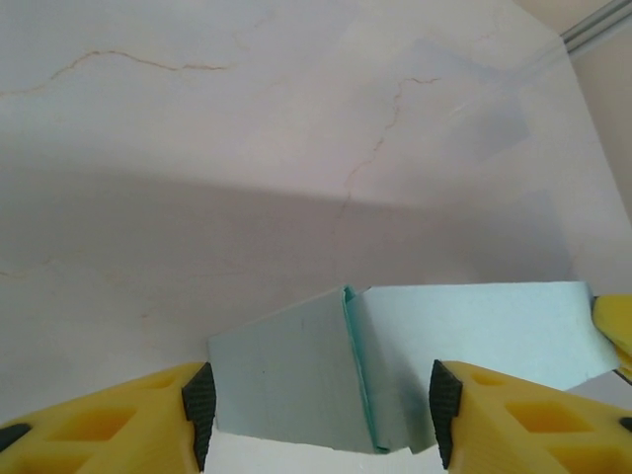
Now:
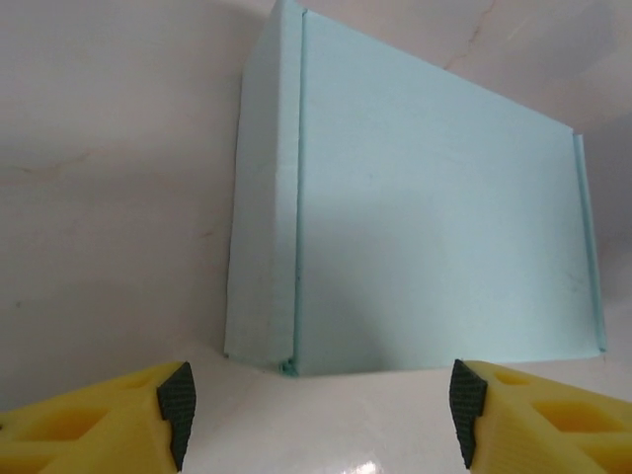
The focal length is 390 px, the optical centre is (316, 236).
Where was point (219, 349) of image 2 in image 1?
hidden
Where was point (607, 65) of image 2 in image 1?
[500, 165]
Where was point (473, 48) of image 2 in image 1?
[379, 160]
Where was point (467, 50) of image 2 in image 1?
[374, 162]
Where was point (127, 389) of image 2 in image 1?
on the gripper
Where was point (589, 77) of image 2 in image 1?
[483, 175]
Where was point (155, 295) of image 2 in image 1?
[105, 367]
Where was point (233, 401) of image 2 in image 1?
hidden
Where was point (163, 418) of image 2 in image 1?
on the gripper
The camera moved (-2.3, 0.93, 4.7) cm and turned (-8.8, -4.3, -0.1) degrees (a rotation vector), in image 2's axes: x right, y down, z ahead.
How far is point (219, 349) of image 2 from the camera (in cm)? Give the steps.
Same point in image 1: hidden, so can't triangulate
Estimated depth ≈ 12.1 cm
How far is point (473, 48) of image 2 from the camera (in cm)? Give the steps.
Same point in image 1: (379, 160)
Lens distortion: small
With the camera's turn undone = (379, 160) rotated by (8.8, 4.3, 0.1) degrees = (413, 94)
Disparity in x = 413 - 473 = -60 px
Pixels from centre = 413 - 316 = 97 px
Depth = (focal length · move right - pixels from centre · move ahead) / disparity = (390 · (-2.3) - 97 · 4.7) / (-60) = (-897 - 455.9) / (-60) = -1352.9 / (-60) = 22.5 cm
